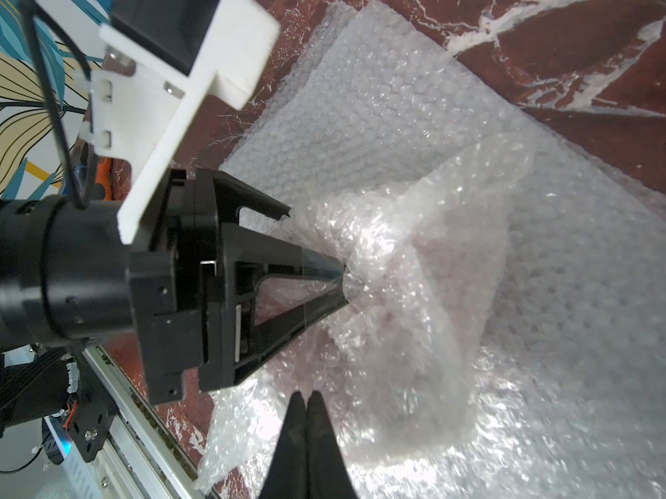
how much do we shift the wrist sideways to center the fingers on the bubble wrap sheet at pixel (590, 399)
Should be 0.149 metres right.
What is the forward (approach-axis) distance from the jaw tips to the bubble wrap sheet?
That'd be 0.036 metres.
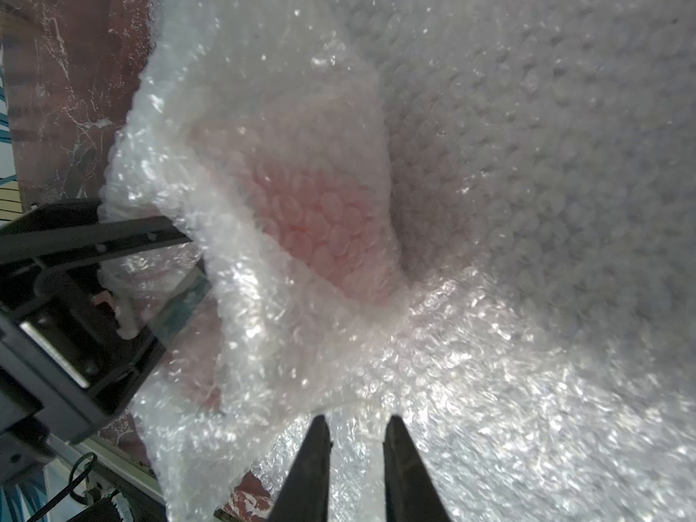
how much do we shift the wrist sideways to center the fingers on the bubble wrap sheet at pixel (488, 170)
Should be 0.055 metres right.
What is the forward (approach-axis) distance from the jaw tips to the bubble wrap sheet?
That'd be 0.076 metres.
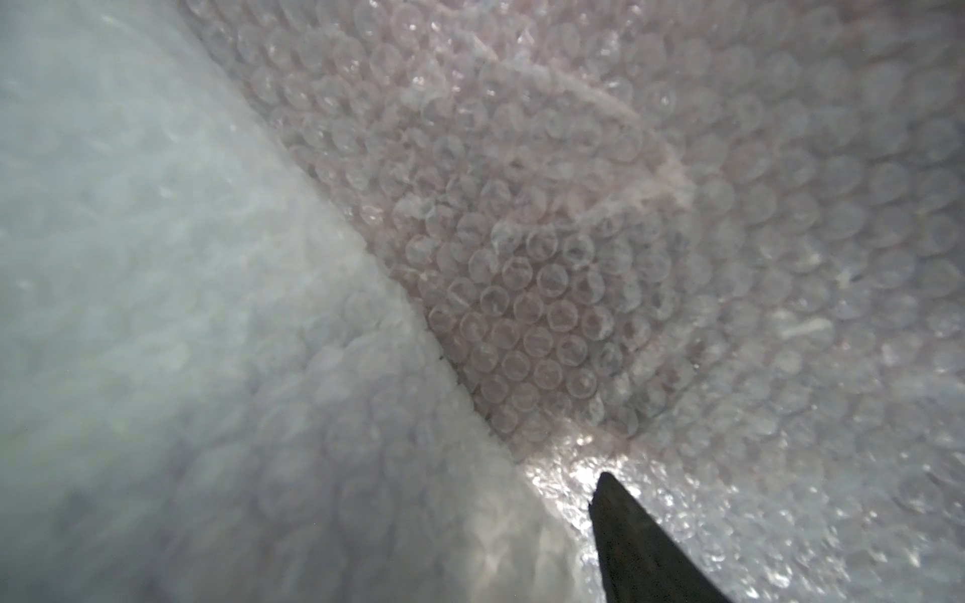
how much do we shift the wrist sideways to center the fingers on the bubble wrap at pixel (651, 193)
Should be 0.047 metres right.
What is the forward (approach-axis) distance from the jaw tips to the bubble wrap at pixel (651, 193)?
That'd be 0.032 metres.
